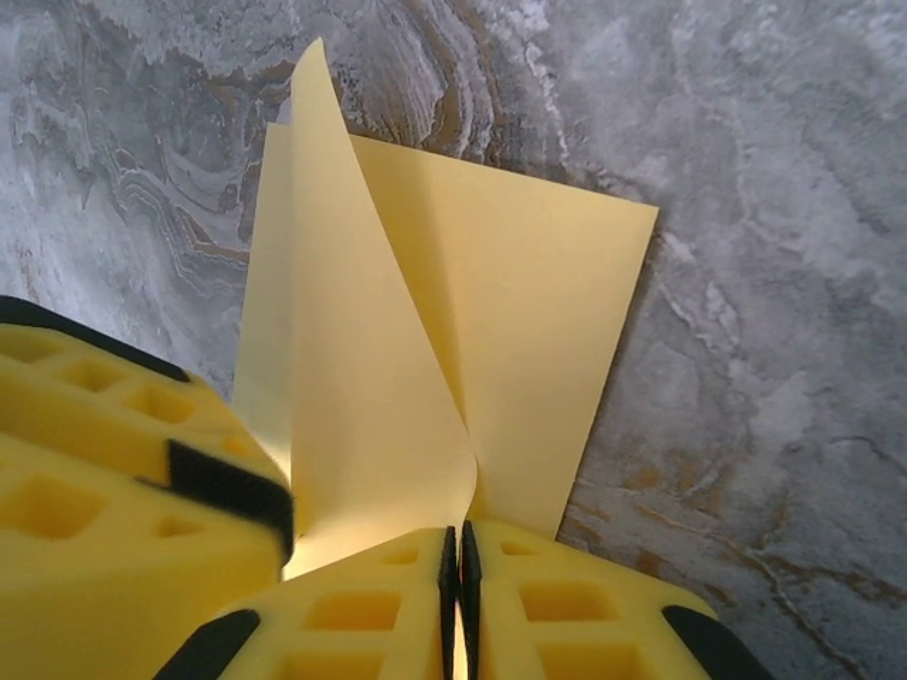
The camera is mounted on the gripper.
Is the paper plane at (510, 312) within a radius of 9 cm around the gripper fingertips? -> Yep
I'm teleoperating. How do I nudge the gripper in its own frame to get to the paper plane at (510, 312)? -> Right by 0.8 cm, up by 3.9 cm, forward by 1.2 cm
